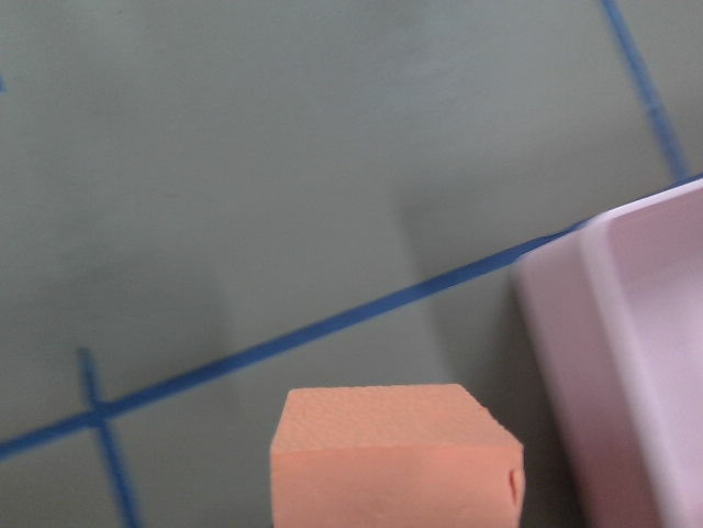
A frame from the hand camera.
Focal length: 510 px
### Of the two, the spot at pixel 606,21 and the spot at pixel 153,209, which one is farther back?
The spot at pixel 606,21.

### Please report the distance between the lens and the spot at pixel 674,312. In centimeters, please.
33.0 centimeters.

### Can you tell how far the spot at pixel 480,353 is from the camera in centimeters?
31.5 centimeters.

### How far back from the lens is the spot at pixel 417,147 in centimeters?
32.6 centimeters.

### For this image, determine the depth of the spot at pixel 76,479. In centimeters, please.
28.3 centimeters.

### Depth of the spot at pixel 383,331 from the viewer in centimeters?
31.1 centimeters.

